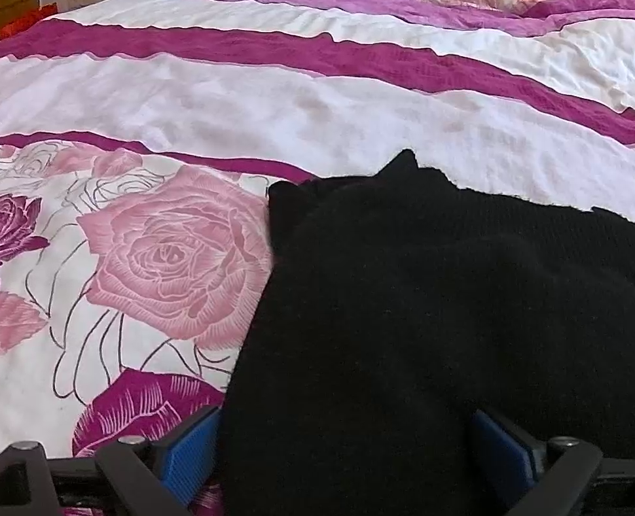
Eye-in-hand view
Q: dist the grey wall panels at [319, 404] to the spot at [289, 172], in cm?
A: Not in this picture
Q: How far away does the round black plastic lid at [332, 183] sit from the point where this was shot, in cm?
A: Not in view
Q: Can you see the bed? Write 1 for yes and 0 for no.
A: 1
